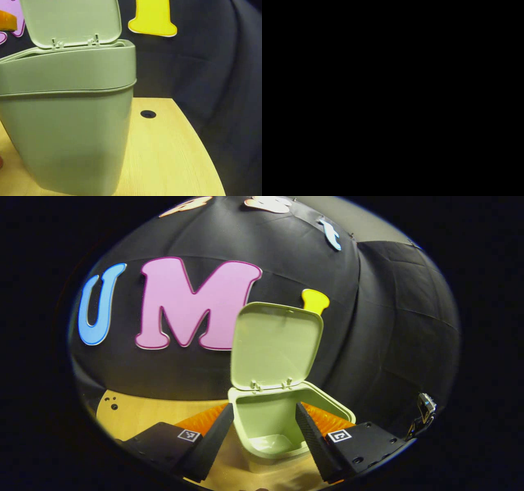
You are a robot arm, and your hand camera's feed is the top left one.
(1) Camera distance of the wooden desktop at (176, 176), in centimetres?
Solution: 32.6cm
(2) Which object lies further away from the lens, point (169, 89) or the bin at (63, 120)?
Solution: point (169, 89)
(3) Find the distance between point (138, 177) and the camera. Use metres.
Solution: 0.318m
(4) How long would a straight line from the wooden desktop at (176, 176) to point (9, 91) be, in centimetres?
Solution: 36.5cm
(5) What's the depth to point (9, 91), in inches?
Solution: 5.8in
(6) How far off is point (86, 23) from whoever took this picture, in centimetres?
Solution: 29.2cm
